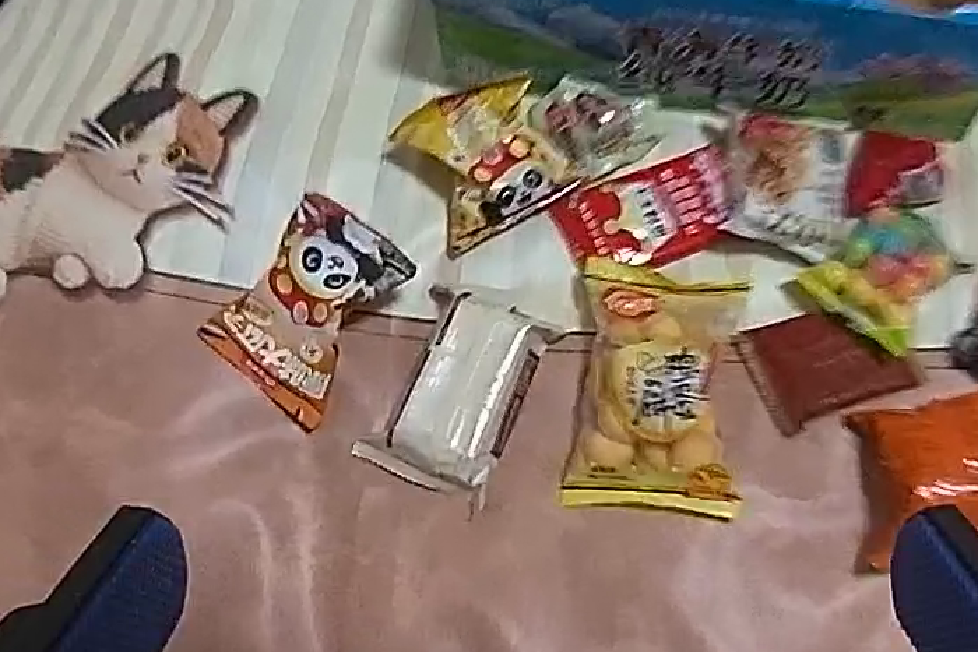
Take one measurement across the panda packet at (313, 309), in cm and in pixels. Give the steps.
Physical size ≈ 10.1 cm
Edges: (255, 383), (375, 231)
Size in the image = √((375 − 255)² + (383 − 231)²) = 194 px
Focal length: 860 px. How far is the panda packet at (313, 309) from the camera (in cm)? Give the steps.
Depth = focal length × physical size / size in the image = 860 × 10.1 / 194 = 44.8 cm
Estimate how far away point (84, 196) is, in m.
0.45
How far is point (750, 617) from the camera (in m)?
0.38
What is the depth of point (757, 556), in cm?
38.9
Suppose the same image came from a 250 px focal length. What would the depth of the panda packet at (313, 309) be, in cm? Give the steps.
Depth = focal length × physical size / size in the image = 250 × 10.1 / 194 = 13.0 cm
